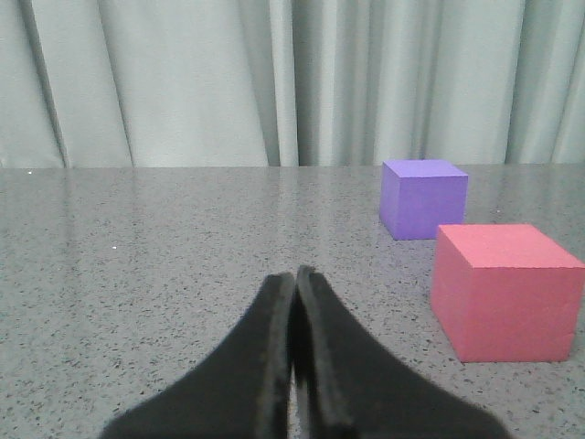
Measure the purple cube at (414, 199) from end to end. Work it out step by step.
True span ≈ 8.1 cm
Edges: (380, 199), (465, 199)
Span in pixels = 465 - 380 = 85 px
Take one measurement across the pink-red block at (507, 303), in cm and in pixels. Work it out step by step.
True span ≈ 8.0 cm
Edges: (507, 225), (508, 360)
Span in pixels = sqrt((508 - 507)^2 + (360 - 225)^2) = 135 px
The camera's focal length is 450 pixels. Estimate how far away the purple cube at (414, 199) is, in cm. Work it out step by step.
Distance from the camera = focal length * true span / span in pixels = 450 * 8.1 / 85 = 42.9 cm
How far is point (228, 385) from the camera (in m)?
0.064
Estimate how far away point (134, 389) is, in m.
0.232
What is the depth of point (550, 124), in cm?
65.7
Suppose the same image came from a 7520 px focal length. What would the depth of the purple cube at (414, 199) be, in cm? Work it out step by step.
Distance from the camera = focal length * true span / span in pixels = 7520 * 8.1 / 85 = 716.6 cm
